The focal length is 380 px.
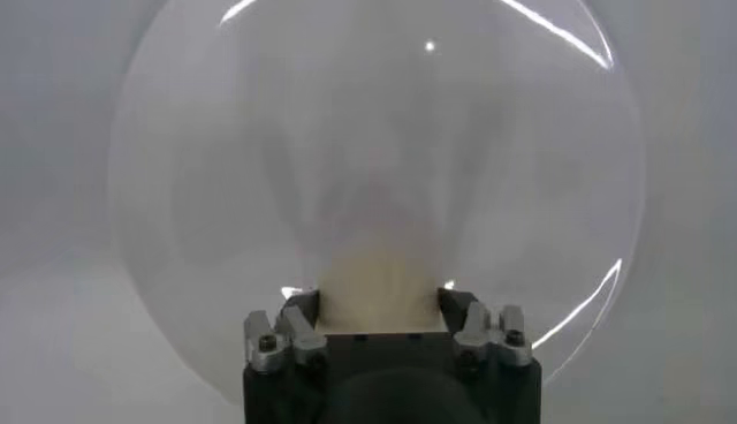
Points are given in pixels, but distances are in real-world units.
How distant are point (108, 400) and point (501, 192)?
0.944 feet

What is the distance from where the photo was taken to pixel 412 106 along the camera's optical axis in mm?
238

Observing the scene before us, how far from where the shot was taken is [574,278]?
0.236 meters

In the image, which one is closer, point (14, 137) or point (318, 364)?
point (318, 364)

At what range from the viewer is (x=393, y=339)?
16.0cm

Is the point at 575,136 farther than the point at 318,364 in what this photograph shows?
Yes

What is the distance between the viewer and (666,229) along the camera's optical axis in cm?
24.4

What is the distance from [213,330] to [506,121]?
0.223m

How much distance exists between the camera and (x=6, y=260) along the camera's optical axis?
0.246 m

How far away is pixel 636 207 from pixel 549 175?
0.055 meters

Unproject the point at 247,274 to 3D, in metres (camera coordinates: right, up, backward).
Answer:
(-0.078, -0.035, -0.238)

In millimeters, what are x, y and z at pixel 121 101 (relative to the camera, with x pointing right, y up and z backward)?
(-145, 68, -218)

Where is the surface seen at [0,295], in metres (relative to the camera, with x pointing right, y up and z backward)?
(-0.242, -0.050, -0.246)

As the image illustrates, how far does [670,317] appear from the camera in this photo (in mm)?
244

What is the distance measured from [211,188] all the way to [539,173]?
0.205m

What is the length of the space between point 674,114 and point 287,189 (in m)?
0.255

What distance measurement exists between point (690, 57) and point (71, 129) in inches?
15.94

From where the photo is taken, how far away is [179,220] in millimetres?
230

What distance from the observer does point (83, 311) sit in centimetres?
24.6

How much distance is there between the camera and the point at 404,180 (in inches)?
9.41
